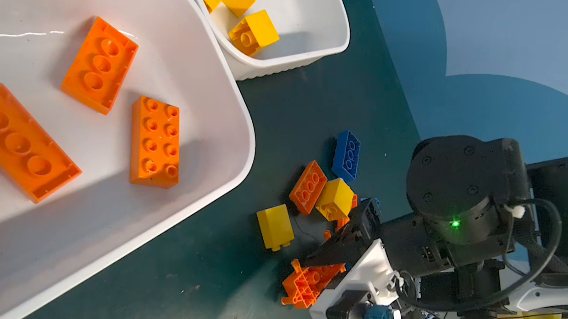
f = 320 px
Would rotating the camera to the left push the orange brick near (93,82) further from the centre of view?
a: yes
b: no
b
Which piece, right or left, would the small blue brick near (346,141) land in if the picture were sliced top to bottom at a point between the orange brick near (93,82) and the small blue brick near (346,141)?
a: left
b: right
b
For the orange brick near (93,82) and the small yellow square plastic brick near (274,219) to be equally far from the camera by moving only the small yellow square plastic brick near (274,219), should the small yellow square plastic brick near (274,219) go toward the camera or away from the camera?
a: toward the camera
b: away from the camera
a
